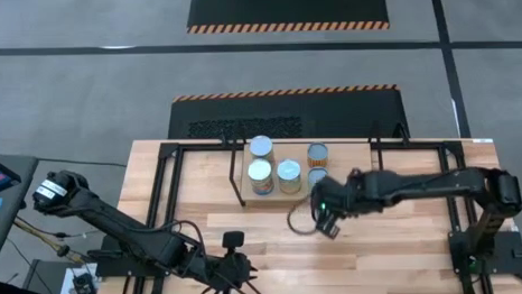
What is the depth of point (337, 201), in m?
0.747
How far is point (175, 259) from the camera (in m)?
0.733
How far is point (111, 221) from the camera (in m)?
0.691
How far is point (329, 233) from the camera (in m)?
0.854
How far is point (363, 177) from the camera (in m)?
0.728
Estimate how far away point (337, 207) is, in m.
0.755
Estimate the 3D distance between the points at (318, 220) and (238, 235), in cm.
19.8
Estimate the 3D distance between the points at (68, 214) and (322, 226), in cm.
52.5
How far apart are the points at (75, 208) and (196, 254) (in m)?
0.239
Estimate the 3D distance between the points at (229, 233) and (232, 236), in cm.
1.6
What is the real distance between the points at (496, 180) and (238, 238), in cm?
57.7
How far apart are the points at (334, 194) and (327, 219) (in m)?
0.127
